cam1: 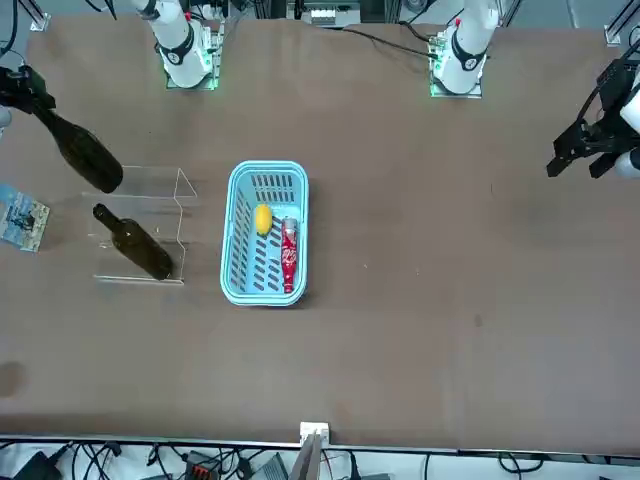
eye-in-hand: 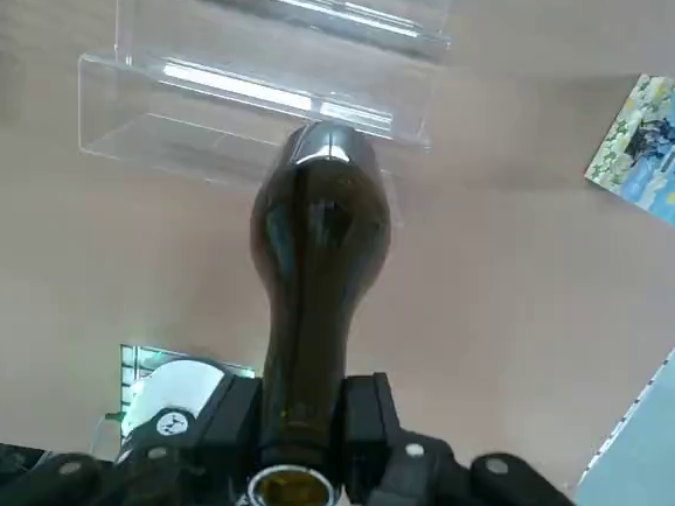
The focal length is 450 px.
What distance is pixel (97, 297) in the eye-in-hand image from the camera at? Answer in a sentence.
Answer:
The z-distance from the camera to pixel (97, 297) in the eye-in-hand image is 624 mm.
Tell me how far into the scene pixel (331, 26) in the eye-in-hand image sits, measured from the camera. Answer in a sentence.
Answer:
The camera sees pixel (331, 26) in the eye-in-hand image at a depth of 469 mm.
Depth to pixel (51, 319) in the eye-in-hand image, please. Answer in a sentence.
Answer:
Relative to the camera, pixel (51, 319) in the eye-in-hand image sits at a depth of 641 mm.
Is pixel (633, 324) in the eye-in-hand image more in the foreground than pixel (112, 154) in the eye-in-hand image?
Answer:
no
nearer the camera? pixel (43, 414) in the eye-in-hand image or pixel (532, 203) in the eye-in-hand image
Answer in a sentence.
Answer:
In the comparison between pixel (43, 414) in the eye-in-hand image and pixel (532, 203) in the eye-in-hand image, the closer to the camera is pixel (532, 203) in the eye-in-hand image.
